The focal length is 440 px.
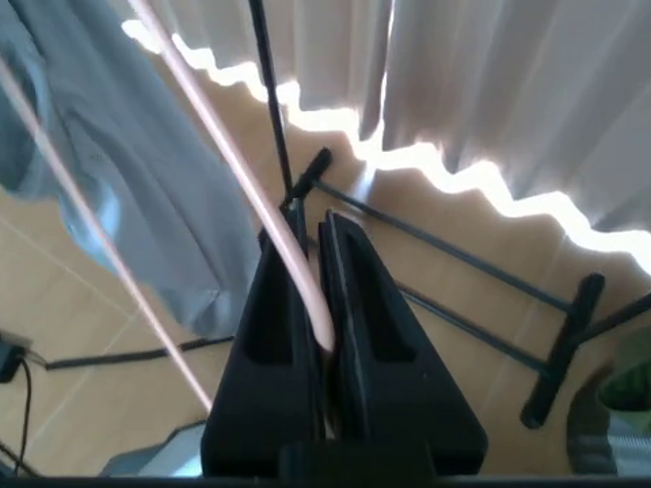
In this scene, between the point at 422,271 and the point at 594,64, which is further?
the point at 422,271

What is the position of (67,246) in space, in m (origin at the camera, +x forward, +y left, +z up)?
(1.154, 0.712, -0.006)

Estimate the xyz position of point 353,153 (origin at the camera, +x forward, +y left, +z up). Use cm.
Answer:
(119.6, -7.2, 24.1)

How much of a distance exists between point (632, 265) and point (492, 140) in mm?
407

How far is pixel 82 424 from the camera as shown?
97.1 centimetres

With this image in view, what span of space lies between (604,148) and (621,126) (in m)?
0.071

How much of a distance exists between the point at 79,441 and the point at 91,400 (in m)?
0.090

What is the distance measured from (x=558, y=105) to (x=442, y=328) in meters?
0.515

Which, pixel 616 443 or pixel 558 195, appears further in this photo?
pixel 558 195

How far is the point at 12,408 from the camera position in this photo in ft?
3.253

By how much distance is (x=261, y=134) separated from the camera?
123.3 centimetres

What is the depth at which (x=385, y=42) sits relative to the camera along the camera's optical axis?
96.1 cm

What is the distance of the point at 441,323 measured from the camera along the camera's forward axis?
3.336ft

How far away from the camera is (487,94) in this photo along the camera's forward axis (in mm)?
948

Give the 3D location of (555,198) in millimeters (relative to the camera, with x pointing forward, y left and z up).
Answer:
(1109, -546, 108)

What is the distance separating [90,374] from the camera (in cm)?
101.3

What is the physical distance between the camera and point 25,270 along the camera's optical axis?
1128 millimetres

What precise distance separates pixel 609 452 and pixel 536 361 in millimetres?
217

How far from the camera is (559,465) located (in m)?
0.896

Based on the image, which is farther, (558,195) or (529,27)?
(558,195)

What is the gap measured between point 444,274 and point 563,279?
0.255m
